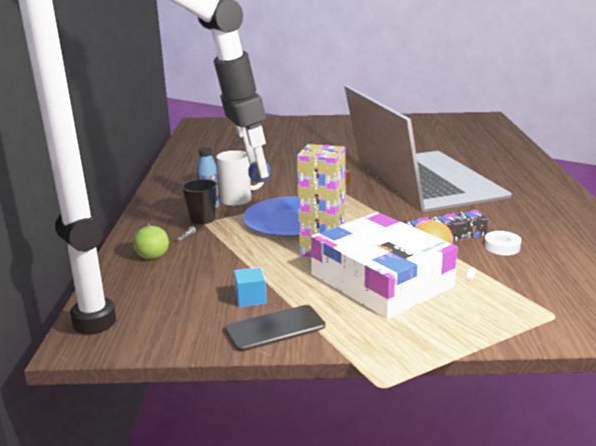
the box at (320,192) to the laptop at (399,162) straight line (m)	0.34
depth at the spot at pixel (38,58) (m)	0.90
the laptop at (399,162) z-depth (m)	1.51
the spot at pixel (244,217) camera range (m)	1.44
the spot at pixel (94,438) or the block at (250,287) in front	block at (250,287)
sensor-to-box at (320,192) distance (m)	1.24
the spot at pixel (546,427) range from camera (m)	1.72
